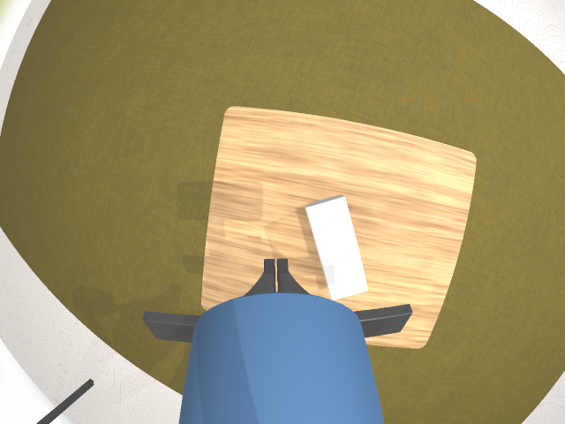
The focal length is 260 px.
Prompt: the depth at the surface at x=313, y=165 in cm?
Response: 28.3 cm.

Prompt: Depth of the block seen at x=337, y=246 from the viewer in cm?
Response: 23.7 cm.

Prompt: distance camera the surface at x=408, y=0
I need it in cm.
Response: 23.6 cm.

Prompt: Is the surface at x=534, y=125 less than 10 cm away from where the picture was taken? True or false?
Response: False.

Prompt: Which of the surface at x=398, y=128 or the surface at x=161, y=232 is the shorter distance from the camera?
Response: The surface at x=398, y=128.

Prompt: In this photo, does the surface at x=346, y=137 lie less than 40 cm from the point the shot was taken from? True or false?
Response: True.

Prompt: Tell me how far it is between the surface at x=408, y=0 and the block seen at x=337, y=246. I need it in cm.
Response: 34.3 cm.

